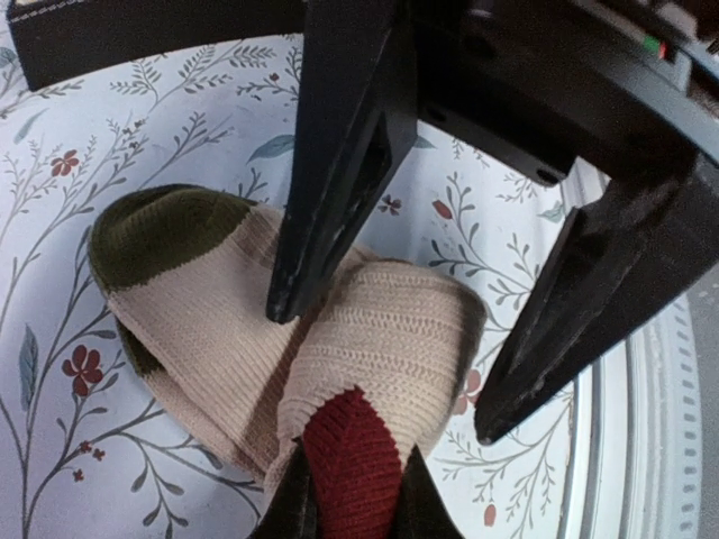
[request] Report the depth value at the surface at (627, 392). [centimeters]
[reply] Approximately 15.3 centimeters.
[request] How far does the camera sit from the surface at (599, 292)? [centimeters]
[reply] Roughly 6.3 centimeters from the viewpoint.
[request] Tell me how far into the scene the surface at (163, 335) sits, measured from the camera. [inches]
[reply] Maybe 3.4 inches.
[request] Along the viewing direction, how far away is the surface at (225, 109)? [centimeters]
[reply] I'd say 16.0 centimeters.
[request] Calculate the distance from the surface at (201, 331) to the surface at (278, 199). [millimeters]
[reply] Close to 69 millimeters.
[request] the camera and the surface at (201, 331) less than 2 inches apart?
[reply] no
